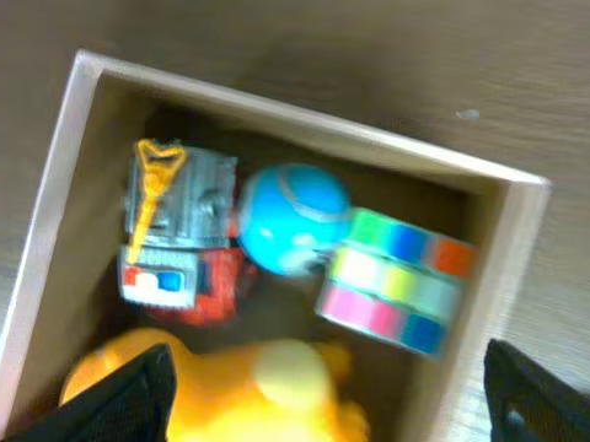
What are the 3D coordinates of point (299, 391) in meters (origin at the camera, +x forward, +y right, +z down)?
(0.185, 0.002, 0.079)

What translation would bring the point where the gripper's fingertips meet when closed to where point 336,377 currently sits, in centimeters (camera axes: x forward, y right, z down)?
(11.1, 1.6, 4.7)

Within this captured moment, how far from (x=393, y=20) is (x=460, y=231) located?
5.32 inches

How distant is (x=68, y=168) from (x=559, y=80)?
261 mm

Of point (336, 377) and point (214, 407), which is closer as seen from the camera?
point (214, 407)

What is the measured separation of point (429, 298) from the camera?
17.7cm

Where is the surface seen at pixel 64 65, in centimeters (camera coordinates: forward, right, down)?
(28.6, -16.1, -10.9)

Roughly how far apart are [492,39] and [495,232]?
142 mm

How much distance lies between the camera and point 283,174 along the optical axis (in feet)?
0.609

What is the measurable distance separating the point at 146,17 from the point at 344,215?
0.204m

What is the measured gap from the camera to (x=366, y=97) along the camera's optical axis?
0.799 ft

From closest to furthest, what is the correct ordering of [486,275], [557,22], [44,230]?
1. [486,275]
2. [44,230]
3. [557,22]

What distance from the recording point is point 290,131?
0.621 feet

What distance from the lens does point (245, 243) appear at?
189 millimetres

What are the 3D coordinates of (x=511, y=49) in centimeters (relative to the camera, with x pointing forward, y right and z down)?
(22.6, 12.8, -10.1)

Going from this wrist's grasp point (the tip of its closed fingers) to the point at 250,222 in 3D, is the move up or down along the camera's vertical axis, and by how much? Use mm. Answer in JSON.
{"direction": "up", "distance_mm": 34}

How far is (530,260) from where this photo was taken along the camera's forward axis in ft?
0.737

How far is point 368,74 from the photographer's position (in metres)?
0.243

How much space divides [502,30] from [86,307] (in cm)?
27.9

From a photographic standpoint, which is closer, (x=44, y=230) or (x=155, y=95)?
(x=44, y=230)

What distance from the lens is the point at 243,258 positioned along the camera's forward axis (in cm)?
22.5

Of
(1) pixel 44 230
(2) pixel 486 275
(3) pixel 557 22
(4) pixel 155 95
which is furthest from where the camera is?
(3) pixel 557 22

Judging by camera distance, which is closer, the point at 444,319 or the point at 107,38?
the point at 444,319

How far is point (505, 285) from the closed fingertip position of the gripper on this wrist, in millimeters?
80

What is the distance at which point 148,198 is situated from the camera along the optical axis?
7.35 inches

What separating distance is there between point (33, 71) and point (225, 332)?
22.9 cm

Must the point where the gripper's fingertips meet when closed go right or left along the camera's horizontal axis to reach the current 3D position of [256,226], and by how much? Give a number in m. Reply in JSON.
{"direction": "left", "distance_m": 0.023}
